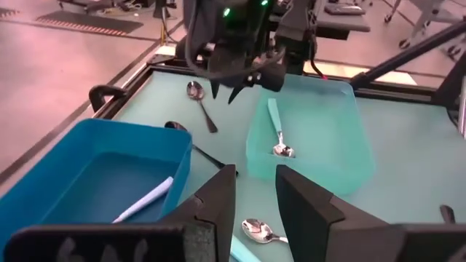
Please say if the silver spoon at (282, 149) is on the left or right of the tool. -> Right, that's it.
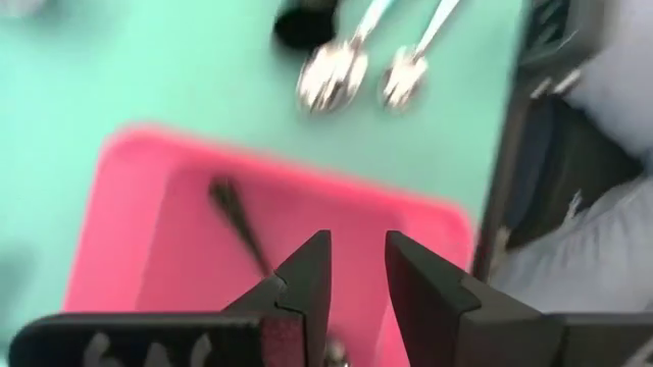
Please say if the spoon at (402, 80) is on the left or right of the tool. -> Right, that's it.
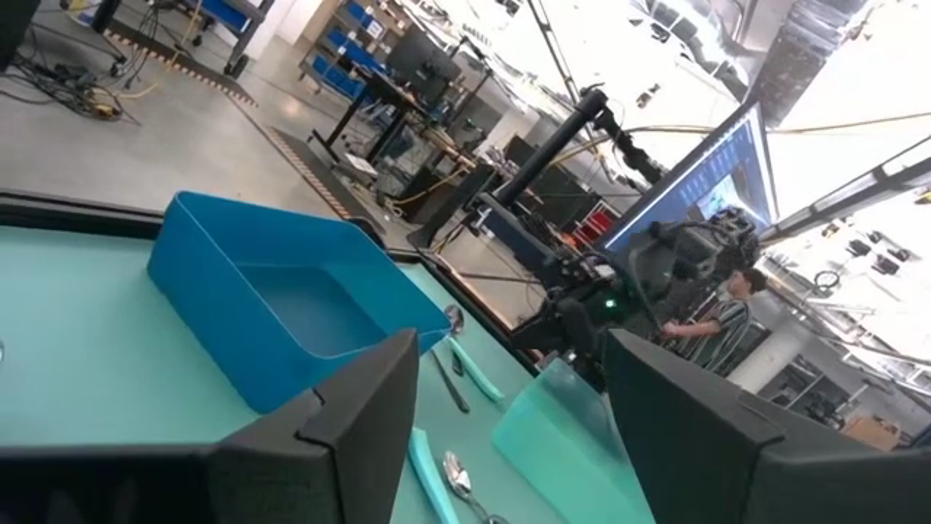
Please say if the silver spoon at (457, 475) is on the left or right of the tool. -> Left, that's it.
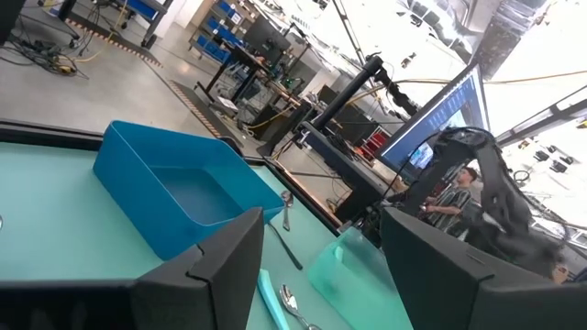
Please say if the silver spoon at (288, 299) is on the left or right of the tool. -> Left, that's it.
